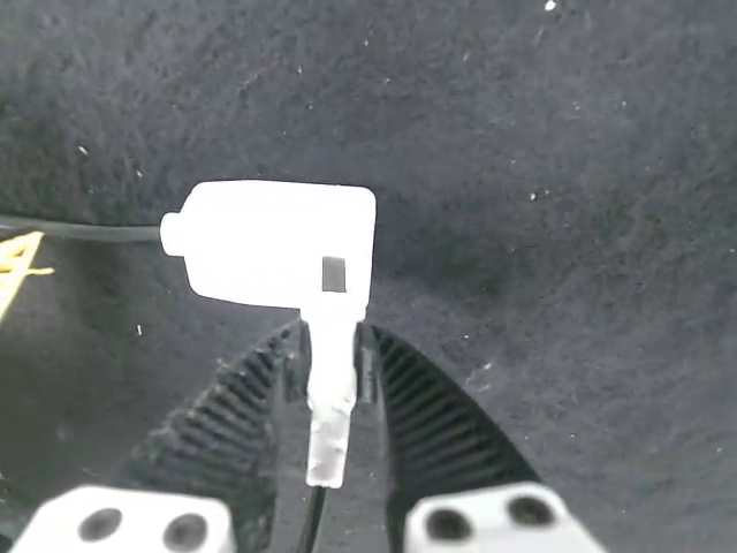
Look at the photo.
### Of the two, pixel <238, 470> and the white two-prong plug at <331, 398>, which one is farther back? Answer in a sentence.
It would be the white two-prong plug at <331, 398>.

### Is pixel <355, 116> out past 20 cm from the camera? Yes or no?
No

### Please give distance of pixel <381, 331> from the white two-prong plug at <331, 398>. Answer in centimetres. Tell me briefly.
Roughly 2.1 cm in a straight line.

